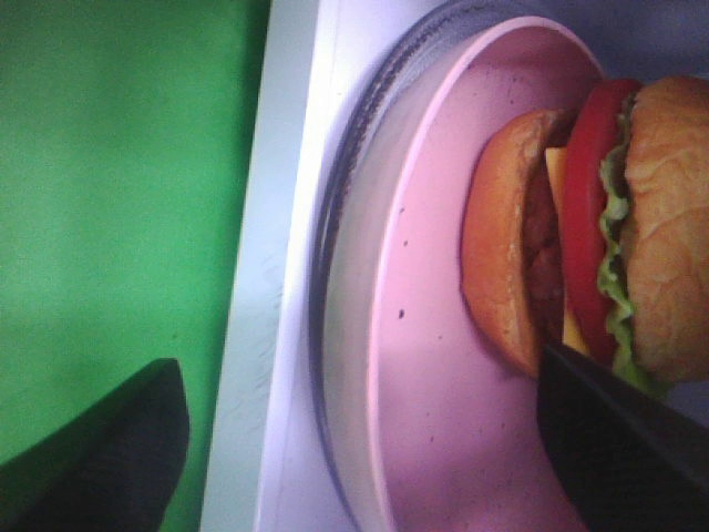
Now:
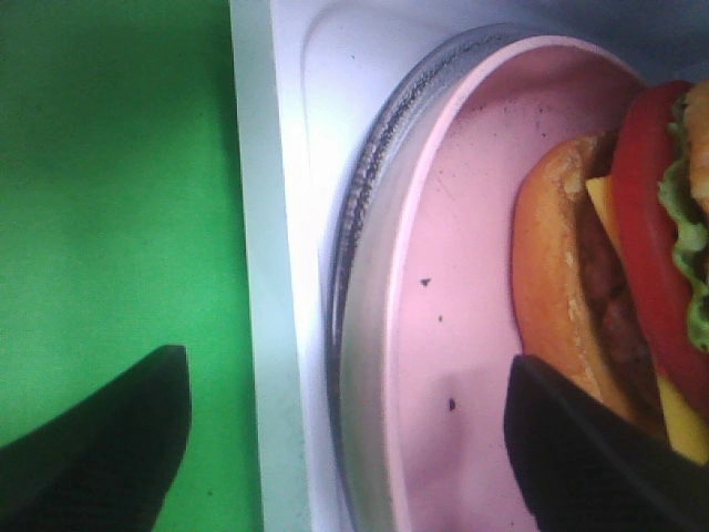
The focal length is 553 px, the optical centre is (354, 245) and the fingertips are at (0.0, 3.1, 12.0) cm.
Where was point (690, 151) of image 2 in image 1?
[630, 140]
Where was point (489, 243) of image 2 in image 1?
[455, 187]
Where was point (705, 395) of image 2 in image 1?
[595, 331]
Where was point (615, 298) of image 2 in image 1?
[546, 248]
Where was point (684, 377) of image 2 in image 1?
[585, 315]
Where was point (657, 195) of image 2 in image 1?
[598, 171]
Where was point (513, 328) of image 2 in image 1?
[457, 261]
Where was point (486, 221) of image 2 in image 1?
[458, 169]
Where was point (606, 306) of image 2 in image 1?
[538, 253]
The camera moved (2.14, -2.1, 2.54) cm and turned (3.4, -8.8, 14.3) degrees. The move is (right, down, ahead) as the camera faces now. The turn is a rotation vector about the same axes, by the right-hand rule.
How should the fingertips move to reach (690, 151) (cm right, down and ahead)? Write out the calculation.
In image 1: (630, 140)
Lens distortion: small
Without the rotation = (630, 140) rotated by (-3.4, 8.8, -14.3) degrees = (705, 85)
Parallax in y = 85 - 151 = -66 px
Pixels from centre = 85 - 245 = -160 px
Depth = (focal length · move down - pixels from centre · move ahead) / parallax = (553 · (-2.1) - (-160) · 2.54) / (-66) = (-1161.3 - (-406.4)) / (-66) = -754.9 / (-66) = 11.4 cm
Right of the camera = (x - centre x) · depth / focal length = (690 - 354) · 11.4 / 553 = 6.9 cm
Down from the camera = (y - centre y) · depth / focal length = (151 - 245) · 11.4 / 553 = -1.9 cm
Offset = (right, down, depth) - fingertips = (6.9, -1.9, 11.4) - (0.0, 3.1, 12.0) = (6.9, -5.0, -0.6) cm
Would closing now pinch that exact spot? no
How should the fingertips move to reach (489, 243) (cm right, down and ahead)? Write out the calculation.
In image 1: (455, 187)
Lens distortion: small
Without the rotation = (455, 187) rotated by (-3.4, 8.8, -14.3) degrees = (530, 183)
Parallax in y = 183 - 243 = -60 px
Pixels from centre = 183 - 245 = -62 px
Depth = (focal length · move down - pixels from centre · move ahead) / parallax = (553 · (-2.1) - (-62) · 2.54) / (-60) = (-1161.3 - (-157.48)) / (-60) = -1003.82 / (-60) = 16.7 cm
Right of the camera = (x - centre x) · depth / focal length = (489 - 354) · 16.7 / 553 = 4.1 cm
Down from the camera = (y - centre y) · depth / focal length = (243 - 245) · 16.7 / 553 = -0.1 cm
Offset = (right, down, depth) - fingertips = (4.1, -0.1, 16.7) - (0.0, 3.1, 12.0) = (4.1, -3.2, 4.7) cm
Would closing now pinch that exact spot? no
